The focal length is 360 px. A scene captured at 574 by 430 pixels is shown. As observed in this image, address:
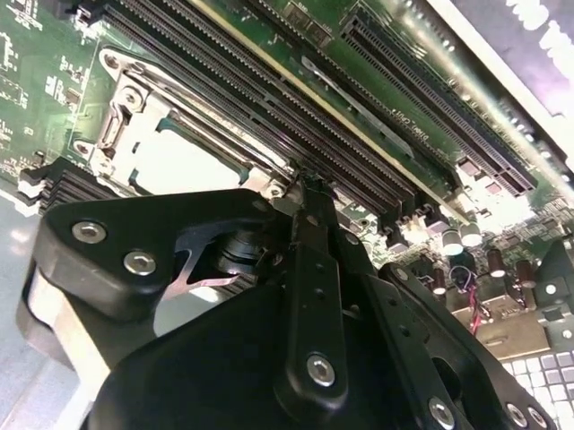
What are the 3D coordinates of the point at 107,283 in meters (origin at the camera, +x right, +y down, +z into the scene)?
(-0.033, 0.013, 0.065)

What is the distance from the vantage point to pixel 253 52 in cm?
11.8

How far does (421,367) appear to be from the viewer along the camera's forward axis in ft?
0.237

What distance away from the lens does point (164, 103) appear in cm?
13.7

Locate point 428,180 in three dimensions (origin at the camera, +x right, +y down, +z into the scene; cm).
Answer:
(5.1, -1.2, 12.7)

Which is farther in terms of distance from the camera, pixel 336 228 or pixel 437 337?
pixel 336 228

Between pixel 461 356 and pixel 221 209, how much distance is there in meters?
0.076

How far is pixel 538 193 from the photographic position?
0.459 feet

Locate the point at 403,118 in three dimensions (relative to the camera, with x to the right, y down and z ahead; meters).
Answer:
(0.043, -0.034, 0.128)

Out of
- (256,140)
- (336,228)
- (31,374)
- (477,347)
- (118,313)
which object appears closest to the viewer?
(118,313)

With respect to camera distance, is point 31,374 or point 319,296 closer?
point 319,296

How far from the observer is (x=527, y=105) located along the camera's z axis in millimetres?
48

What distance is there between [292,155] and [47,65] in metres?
0.105

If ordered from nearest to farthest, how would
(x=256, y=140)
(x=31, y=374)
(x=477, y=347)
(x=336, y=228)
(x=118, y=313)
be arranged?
(x=118, y=313)
(x=477, y=347)
(x=336, y=228)
(x=256, y=140)
(x=31, y=374)

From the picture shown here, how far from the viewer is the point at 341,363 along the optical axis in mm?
66

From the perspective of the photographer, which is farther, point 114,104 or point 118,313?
point 114,104

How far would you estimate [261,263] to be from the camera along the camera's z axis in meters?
0.113

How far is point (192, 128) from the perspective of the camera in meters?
0.144

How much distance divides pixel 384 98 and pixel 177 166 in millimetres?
90

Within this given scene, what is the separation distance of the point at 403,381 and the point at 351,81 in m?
0.094

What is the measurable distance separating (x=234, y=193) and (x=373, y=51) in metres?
0.060

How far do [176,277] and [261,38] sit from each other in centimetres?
6.6

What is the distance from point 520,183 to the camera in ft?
0.413
